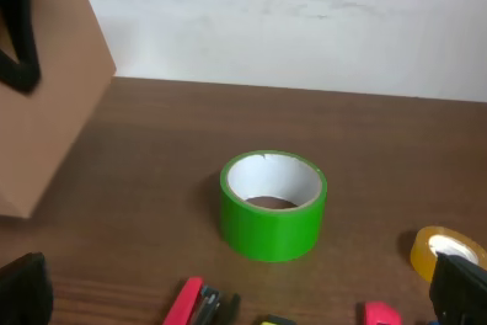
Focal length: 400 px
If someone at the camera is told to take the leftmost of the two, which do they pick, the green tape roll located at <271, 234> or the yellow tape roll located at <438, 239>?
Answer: the green tape roll
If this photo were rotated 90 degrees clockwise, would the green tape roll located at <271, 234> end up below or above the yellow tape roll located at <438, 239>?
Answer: above
